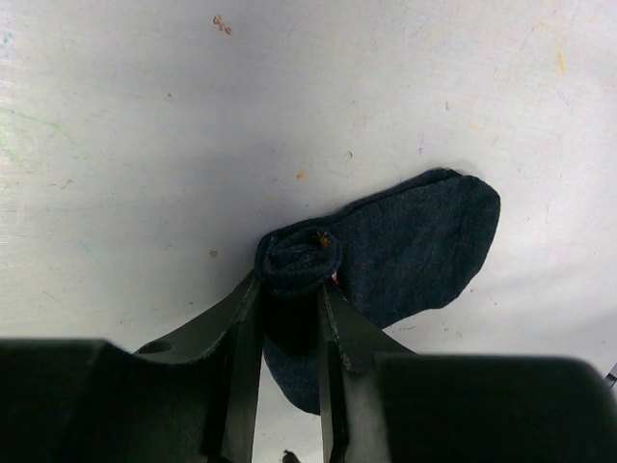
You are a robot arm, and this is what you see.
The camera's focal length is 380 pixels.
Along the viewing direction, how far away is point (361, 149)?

The camera is 149 millimeters from point (361, 149).

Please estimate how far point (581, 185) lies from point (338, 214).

It's about 189 millimeters.

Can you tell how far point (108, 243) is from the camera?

That's 121 millimeters.

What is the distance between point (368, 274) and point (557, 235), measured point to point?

It's about 173 millimeters.

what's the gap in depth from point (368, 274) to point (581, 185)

70 millimeters behind.

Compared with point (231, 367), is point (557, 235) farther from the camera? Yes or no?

Yes

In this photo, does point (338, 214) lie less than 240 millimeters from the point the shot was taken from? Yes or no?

Yes

